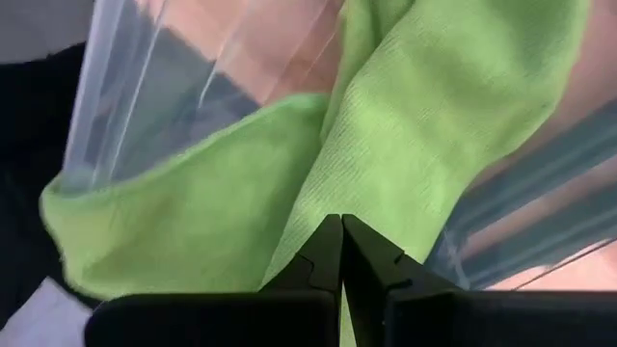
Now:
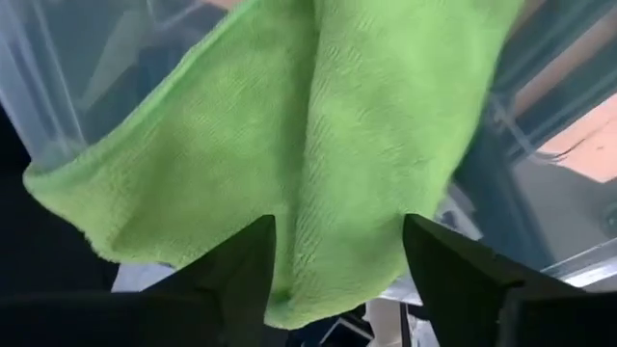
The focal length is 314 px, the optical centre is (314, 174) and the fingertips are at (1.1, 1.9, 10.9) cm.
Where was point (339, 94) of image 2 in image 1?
[321, 201]
